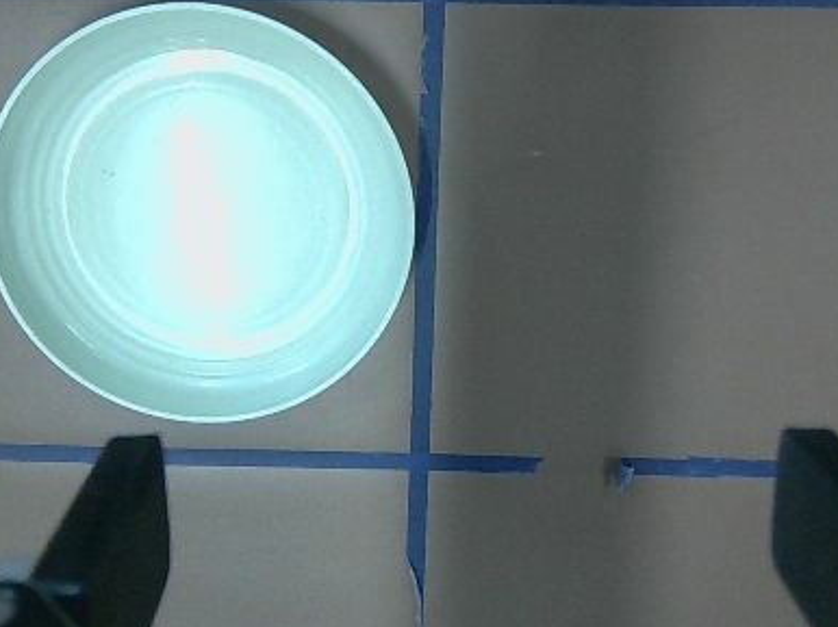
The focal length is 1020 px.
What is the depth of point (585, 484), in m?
0.522
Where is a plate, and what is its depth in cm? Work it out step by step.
Location: (196, 185)
Edge pixels: (42, 59), (351, 367)
Size in pixels = √((351 - 42)² + (367 - 59)²) = 436 px
Physical size ≈ 19.6 cm
Distance from the camera = focal length × physical size / size in pixels = 1020 × 19.6 / 436 = 45.9 cm
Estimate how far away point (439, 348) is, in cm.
50.2
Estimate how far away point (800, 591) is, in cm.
13.7
